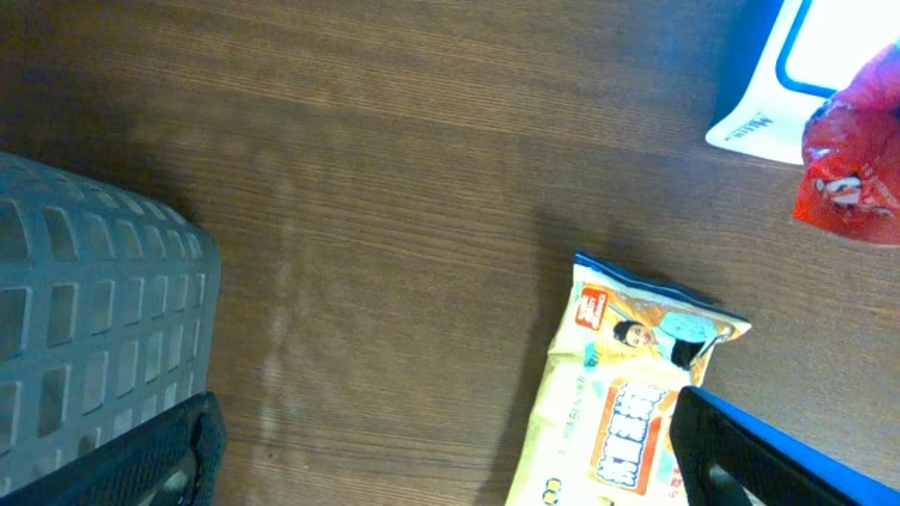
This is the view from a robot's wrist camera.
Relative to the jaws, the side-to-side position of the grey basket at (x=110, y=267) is 16 cm to the left.
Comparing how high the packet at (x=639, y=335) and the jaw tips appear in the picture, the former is higher.
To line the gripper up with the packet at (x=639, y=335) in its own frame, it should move 13 cm to the right and 11 cm down.
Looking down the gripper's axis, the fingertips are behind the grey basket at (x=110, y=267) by 11 cm.
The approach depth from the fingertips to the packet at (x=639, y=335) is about 18 cm.
